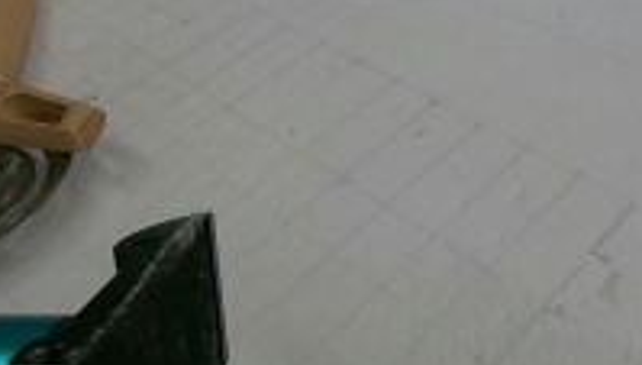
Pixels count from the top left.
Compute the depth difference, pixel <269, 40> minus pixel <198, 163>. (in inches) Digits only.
1.7
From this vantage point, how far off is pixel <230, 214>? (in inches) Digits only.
8.8
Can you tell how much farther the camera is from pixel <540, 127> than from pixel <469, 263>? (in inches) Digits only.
1.3
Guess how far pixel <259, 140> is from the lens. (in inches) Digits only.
9.7
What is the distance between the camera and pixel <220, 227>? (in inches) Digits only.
8.7
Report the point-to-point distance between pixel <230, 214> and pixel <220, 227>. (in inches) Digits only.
0.2
